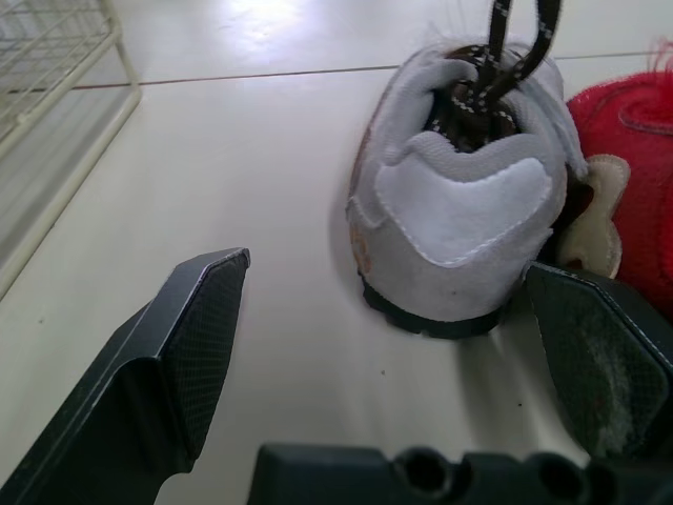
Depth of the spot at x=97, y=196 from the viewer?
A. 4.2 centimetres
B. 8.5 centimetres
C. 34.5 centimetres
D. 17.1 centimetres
D
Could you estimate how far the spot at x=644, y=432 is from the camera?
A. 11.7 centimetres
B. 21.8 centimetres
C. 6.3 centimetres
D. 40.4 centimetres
C
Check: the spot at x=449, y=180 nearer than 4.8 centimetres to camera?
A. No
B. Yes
A
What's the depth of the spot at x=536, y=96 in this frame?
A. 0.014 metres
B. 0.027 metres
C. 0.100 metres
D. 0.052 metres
C
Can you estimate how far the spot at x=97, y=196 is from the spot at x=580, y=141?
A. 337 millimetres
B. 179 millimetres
B
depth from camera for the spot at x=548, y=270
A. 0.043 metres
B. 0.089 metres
B
